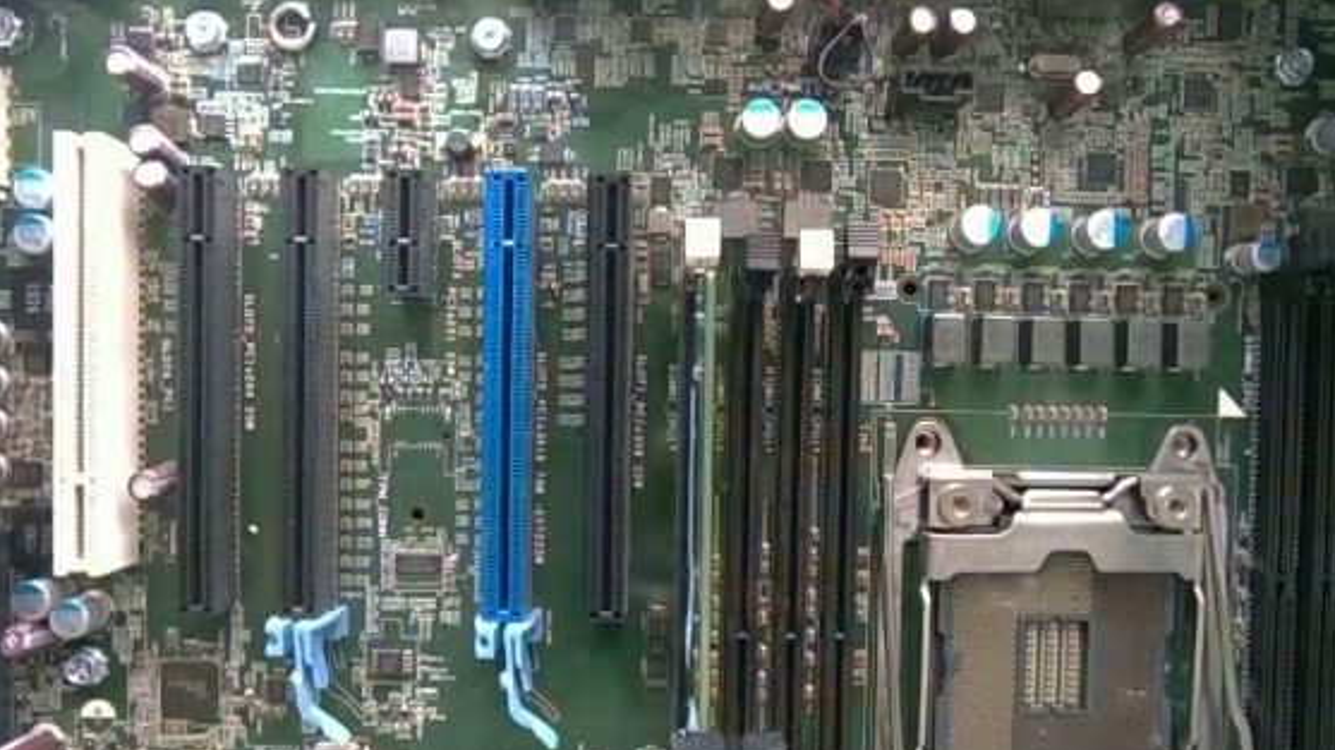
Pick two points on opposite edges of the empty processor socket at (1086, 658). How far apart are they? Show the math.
Physical size: about 7.5 cm
Edges: (876, 653), (1216, 662)
Apparent size = sqrt((1216 - 876)^2 + (662 - 653)^2) = 340 px
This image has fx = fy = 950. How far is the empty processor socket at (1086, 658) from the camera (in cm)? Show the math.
Depth = focal length * physical size / apparent size = 950 * 7.5 / 340 = 21.0 cm
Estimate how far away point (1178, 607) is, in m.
0.20
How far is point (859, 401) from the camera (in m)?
0.20
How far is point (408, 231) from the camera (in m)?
0.19
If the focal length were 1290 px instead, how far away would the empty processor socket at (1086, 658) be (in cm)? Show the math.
Depth = focal length * physical size / apparent size = 1290 * 7.5 / 340 = 28.5 cm
